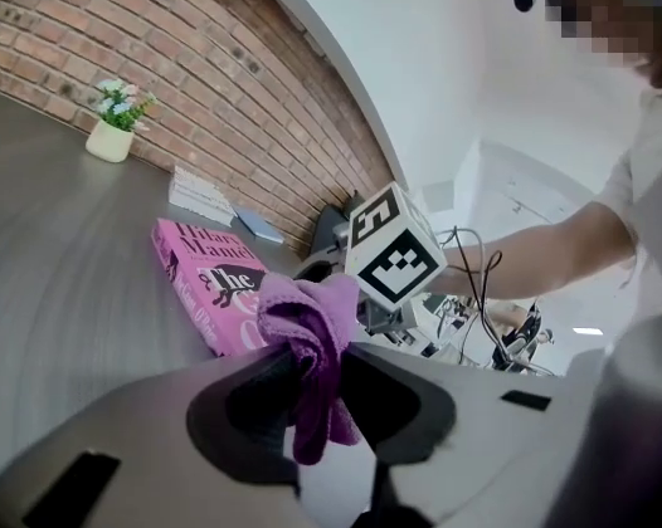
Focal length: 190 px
Input: I'd like the distance from the camera to the surface at [326, 92]. Reply in plain English.
Output: The z-distance from the camera to the surface at [326, 92] is 59.7 cm.
Input: If you measured from the camera, would the surface at [344, 104] or the surface at [261, 116] be closer? Reply in plain English.
Output: Of the surface at [344, 104] and the surface at [261, 116], nearest the camera position is the surface at [261, 116].
Input: Determine whether the surface at [354, 121] or the surface at [276, 291] is closer to the camera. Reply in plain English.
Output: Between the surface at [354, 121] and the surface at [276, 291], the lens is nearest to the surface at [276, 291].
